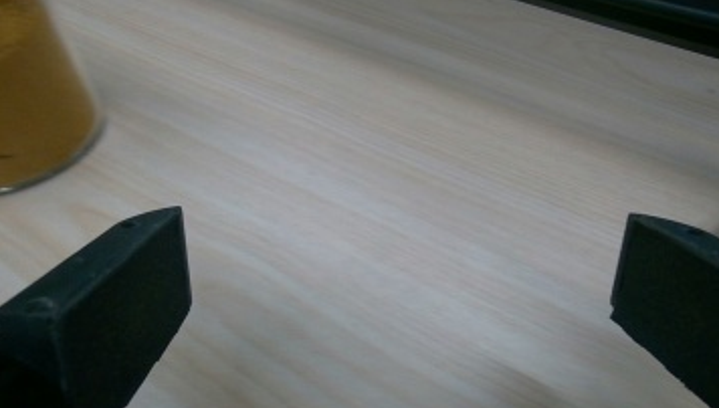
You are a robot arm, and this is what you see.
The depth at the spot at (465,130) is 18.6 cm.
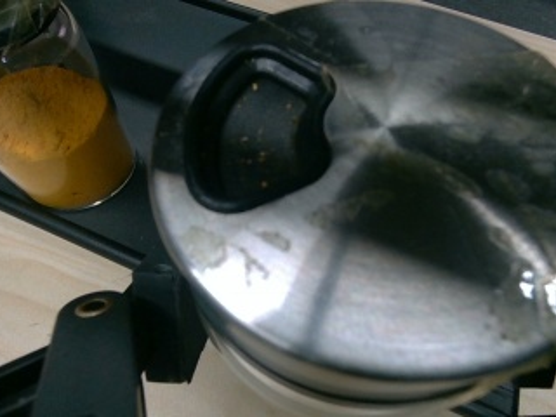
The depth at the spot at (16,287) is 21.3 cm.
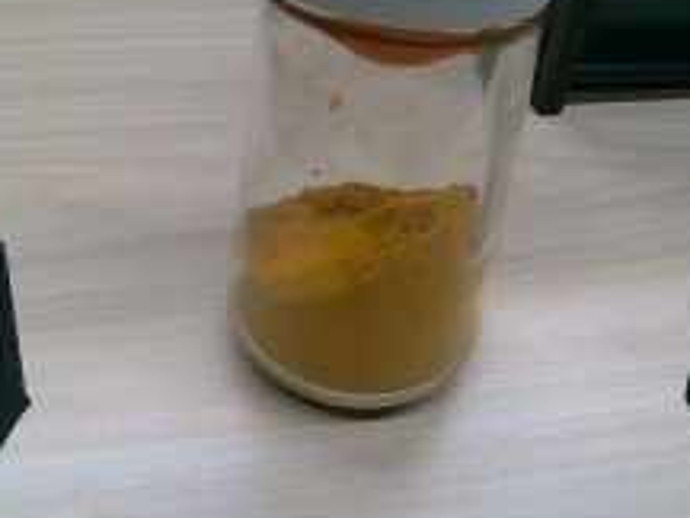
The depth at the spot at (253,286) is 15.9 cm.
